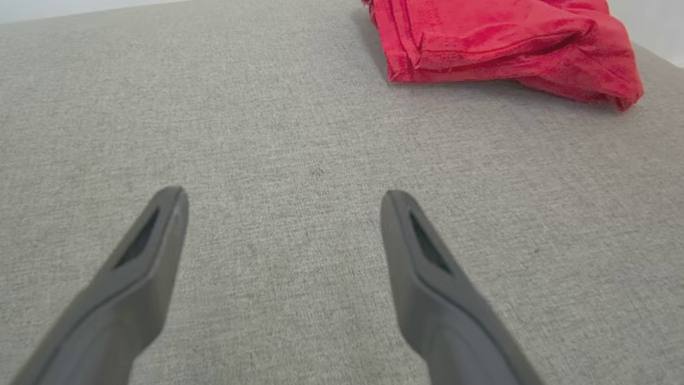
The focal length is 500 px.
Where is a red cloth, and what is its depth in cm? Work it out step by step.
Location: (480, 19)
Edges: (371, 10), (629, 43)
Apparent size = √((629 - 371)² + (43 - 10)²) = 260 px
True size ≈ 14.0 cm
Depth = focal length × true size / apparent size = 500 × 14.0 / 260 = 26.9 cm
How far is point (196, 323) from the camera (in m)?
0.181
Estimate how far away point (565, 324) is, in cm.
18.2
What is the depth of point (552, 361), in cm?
17.2
